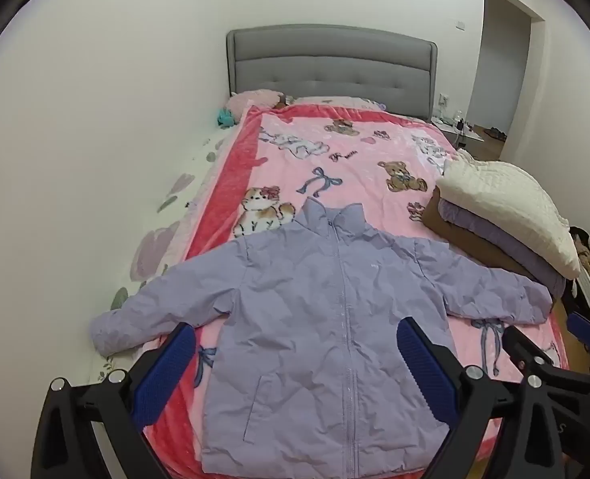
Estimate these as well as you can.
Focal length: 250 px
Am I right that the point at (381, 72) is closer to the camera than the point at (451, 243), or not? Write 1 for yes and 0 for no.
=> 0
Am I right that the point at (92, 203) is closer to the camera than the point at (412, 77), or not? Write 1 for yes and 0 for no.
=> 1
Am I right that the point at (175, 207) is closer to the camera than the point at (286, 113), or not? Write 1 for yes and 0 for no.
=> 1
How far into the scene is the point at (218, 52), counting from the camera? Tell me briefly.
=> Approximately 129 centimetres.
